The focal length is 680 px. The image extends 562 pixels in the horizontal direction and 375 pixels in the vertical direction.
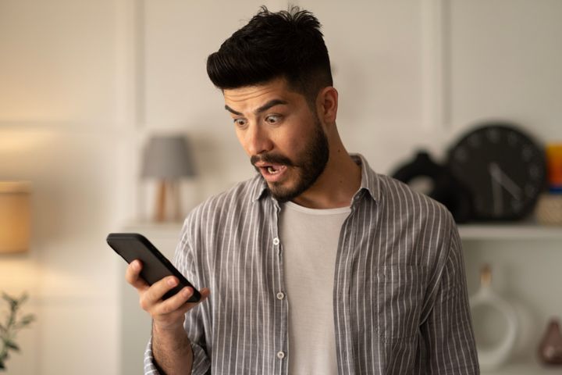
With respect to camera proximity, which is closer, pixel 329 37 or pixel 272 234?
pixel 272 234

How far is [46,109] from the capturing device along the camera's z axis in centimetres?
343

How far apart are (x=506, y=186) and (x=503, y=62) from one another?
24.5 inches

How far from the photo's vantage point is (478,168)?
3367 mm

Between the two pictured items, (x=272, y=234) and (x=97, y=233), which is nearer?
(x=272, y=234)

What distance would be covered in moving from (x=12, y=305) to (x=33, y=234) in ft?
1.38

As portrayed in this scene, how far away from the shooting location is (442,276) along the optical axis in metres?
1.57

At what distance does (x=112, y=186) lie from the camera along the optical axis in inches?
136

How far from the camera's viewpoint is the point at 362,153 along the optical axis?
341cm

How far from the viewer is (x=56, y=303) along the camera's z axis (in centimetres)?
343

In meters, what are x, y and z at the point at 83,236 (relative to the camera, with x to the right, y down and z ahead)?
(-0.99, 0.24, 3.43)

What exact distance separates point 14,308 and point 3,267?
32cm

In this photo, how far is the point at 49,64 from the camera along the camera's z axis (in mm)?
3432

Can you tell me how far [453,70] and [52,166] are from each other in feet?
6.78

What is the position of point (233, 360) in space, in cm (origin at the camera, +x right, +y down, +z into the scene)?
(-10, 38, 151)

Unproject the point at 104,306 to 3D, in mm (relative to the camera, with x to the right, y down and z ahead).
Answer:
(-887, 600, 3443)

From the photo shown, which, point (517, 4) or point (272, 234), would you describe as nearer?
point (272, 234)

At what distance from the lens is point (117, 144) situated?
3.44m

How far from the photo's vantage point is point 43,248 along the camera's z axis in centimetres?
343

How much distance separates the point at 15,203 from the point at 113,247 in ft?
6.55

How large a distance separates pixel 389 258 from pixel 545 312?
221 cm
